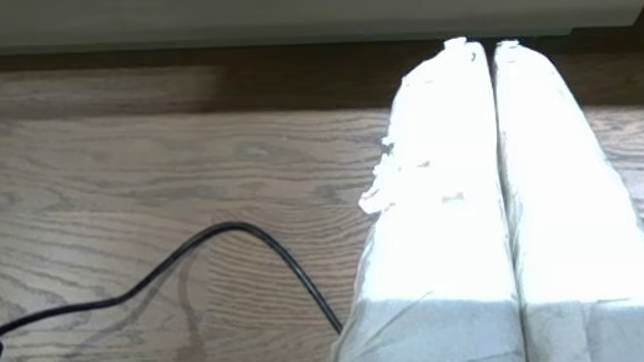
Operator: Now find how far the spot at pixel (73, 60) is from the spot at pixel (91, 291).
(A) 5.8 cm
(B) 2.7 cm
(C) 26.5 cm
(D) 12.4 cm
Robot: (C) 26.5 cm
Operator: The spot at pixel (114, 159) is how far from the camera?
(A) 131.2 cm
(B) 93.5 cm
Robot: (B) 93.5 cm
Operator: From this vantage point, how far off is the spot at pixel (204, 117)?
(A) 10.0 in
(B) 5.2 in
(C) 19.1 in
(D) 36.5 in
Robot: (D) 36.5 in
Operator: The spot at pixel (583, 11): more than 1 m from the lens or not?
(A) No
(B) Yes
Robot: (A) No
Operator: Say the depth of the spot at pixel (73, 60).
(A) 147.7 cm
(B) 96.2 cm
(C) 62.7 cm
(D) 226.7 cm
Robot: (B) 96.2 cm
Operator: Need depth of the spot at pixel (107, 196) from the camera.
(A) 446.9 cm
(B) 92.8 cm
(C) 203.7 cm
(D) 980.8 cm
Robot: (B) 92.8 cm
